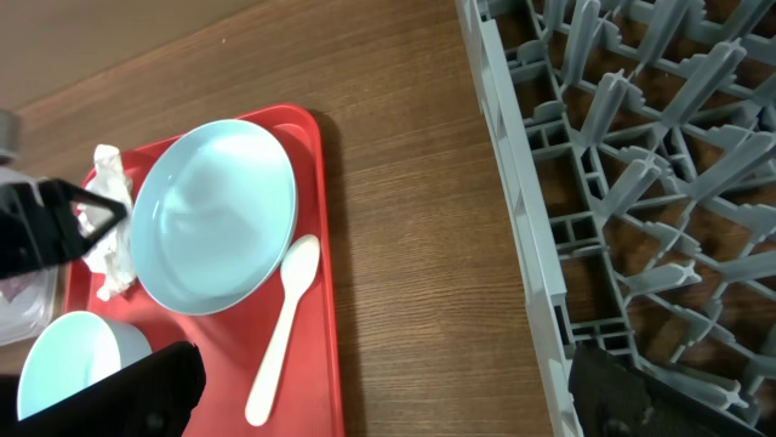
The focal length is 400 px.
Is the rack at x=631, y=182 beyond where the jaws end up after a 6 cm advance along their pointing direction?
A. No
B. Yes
B. Yes
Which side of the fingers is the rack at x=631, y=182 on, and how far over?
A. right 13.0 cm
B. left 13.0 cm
A. right 13.0 cm
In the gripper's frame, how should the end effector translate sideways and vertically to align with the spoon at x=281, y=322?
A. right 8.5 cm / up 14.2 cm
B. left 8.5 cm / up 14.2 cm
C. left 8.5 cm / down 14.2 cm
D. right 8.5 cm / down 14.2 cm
C. left 8.5 cm / down 14.2 cm
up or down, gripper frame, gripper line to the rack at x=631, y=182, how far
up 0.2 cm
